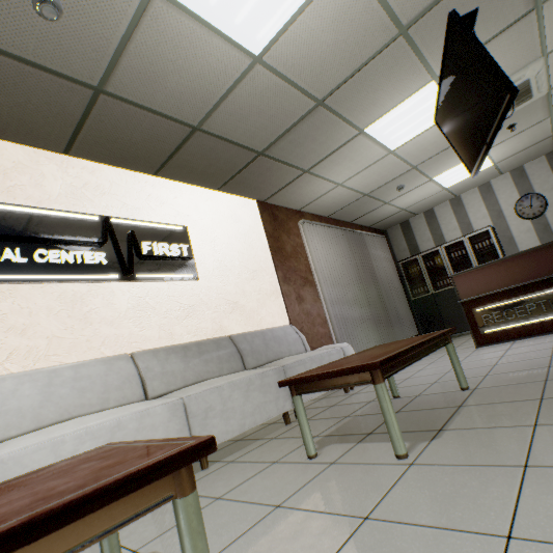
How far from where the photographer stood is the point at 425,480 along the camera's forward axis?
145 centimetres

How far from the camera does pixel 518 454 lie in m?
1.46

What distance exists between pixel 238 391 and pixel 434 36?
12.9 ft

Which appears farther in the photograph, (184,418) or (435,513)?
(184,418)

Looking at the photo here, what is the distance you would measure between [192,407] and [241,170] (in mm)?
3308

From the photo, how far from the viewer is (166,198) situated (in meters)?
4.37

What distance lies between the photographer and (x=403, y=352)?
79.9 inches

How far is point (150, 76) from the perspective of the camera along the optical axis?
2.97m

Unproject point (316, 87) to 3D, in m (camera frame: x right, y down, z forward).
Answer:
(0.43, -2.00, 3.60)

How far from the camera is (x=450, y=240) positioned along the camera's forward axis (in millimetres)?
8386

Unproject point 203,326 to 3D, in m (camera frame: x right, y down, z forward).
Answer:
(-0.89, 0.62, 4.07)

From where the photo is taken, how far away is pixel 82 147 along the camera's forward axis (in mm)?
3547

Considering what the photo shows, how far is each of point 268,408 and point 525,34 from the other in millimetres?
4791

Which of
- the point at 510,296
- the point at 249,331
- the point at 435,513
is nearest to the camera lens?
the point at 435,513

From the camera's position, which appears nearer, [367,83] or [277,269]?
[367,83]

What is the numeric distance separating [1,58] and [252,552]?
11.6 feet

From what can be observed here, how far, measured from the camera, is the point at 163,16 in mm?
2531

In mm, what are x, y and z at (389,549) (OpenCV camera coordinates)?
(377, 910, 1065)

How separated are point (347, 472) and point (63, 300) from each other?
2827mm

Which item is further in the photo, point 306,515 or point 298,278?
point 298,278

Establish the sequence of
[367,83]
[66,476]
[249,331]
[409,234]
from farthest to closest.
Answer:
[409,234] → [249,331] → [367,83] → [66,476]

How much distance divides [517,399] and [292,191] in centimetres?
441

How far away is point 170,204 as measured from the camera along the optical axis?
172 inches
